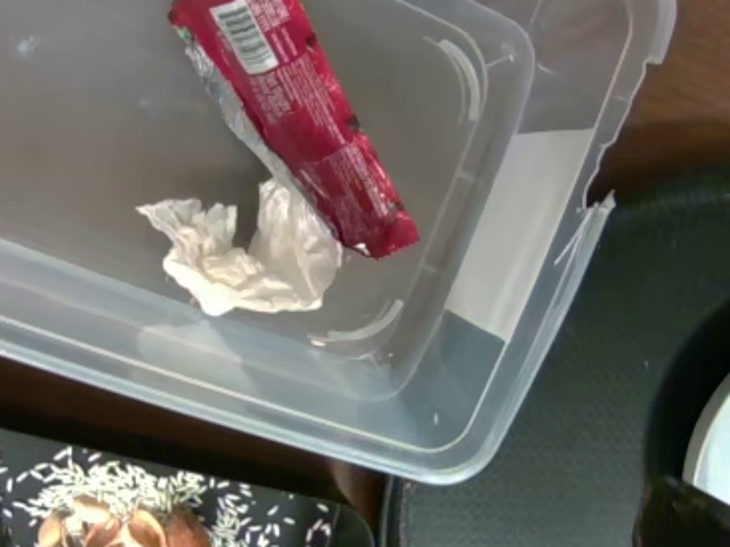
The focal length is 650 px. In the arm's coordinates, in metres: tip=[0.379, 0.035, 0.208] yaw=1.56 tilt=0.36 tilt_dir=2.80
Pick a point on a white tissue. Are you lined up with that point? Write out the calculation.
White tissue: pixel (270, 280)
Where the gripper would land: (273, 312)
Offset right in the picture ≈ -0.002 m
Offset up in the picture ≈ 0.013 m
Picture right, in the arm's axes = (cos(yaw), sin(yaw)) = (cos(1.56), sin(1.56)) = (0.011, 1.000)
Picture up, in the arm's axes = (-sin(yaw), cos(yaw)) = (-1.000, 0.011)
Move = offset right · picture right + offset up · picture up = -0.002 · (0.011, 1.000) + 0.013 · (-1.000, 0.011) = (-0.013, -0.002) m
Goal = tip + move = (0.379, 0.035) + (-0.013, -0.002) = (0.366, 0.033) m
Length of the move = √((-0.013)² + (-0.002)²) = 0.013 m
Lined up (within 0.02 m)? 0.013 < 0.02, so yes
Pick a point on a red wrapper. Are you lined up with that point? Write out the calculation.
Red wrapper: pixel (242, 18)
Where the gripper would land: (273, 312)
Offset right in the picture ≈ -0.012 m
Offset up in the picture ≈ 0.122 m
Picture right, in the arm's axes = (cos(yaw), sin(yaw)) = (cos(1.56), sin(1.56)) = (0.011, 1.000)
Picture up, in the arm's axes = (-sin(yaw), cos(yaw)) = (-1.000, 0.011)
Move = offset right · picture right + offset up · picture up = -0.012 · (0.011, 1.000) + 0.122 · (-1.000, 0.011) = (-0.122, -0.011) m
Goal = tip + move = (0.379, 0.035) + (-0.122, -0.011) = (0.257, 0.024) m
Length of the move = √((-0.122)² + (-0.011)²) = 0.122 m
Lined up (within 0.02 m)? 0.122 ≥ 0.02, so no
